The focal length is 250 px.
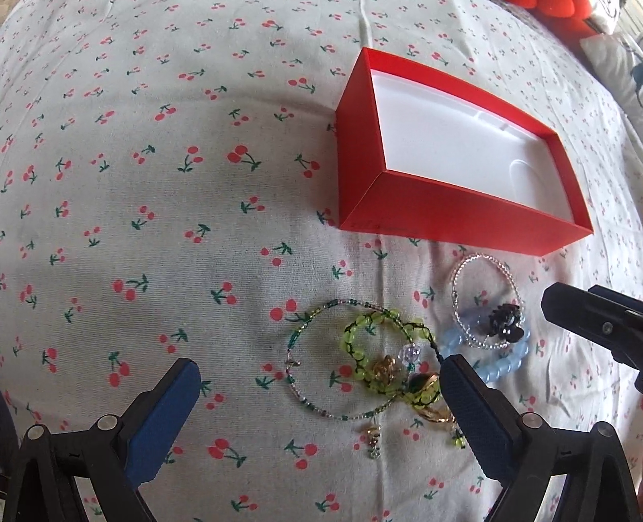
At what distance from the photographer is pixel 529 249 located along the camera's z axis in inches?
7.02

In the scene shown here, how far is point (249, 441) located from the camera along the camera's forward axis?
0.392ft

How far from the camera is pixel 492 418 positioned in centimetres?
6.6

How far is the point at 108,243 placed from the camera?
0.409ft

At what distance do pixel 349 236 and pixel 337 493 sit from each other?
136 mm

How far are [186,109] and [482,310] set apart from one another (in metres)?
0.23

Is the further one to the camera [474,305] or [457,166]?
[474,305]

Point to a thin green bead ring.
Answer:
(317, 321)

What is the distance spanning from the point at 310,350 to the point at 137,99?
19.4 cm

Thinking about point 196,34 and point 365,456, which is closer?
point 365,456

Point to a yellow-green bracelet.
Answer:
(360, 322)

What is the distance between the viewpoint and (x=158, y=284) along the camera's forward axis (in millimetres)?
127

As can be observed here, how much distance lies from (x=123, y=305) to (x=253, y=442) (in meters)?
0.09

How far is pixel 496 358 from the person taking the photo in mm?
162

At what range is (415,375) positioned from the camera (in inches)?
5.72

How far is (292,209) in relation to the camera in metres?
0.15

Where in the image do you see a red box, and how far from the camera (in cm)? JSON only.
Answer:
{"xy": [461, 217], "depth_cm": 13.9}

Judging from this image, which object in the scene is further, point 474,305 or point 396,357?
point 474,305

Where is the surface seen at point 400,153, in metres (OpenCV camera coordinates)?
(0.040, -0.059, 0.139)

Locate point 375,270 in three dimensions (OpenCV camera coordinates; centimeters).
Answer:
(2.9, 0.0, 15.7)
